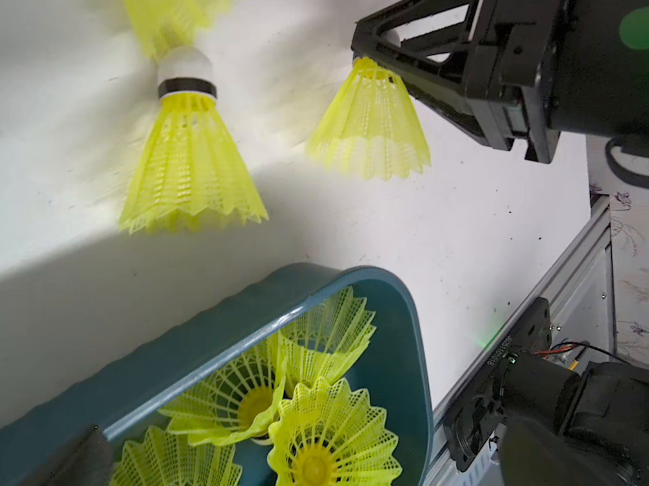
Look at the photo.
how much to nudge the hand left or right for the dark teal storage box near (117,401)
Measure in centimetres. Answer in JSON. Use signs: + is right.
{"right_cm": -7.1}
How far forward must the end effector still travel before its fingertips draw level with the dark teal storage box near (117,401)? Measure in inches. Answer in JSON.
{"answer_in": 1.6}
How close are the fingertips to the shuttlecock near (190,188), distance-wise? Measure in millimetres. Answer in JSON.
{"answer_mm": 100}
